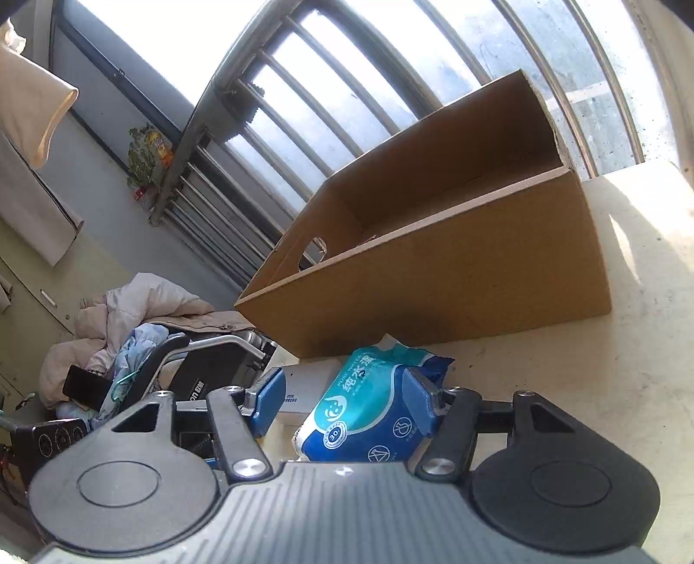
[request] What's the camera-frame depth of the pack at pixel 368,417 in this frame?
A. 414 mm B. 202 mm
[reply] B.
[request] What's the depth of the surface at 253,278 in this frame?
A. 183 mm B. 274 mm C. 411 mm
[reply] C.
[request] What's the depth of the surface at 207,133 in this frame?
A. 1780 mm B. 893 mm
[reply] B.
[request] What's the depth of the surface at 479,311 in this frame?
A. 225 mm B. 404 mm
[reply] A.
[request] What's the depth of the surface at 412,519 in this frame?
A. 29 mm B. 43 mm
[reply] B.
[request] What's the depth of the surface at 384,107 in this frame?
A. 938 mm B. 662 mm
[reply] B.
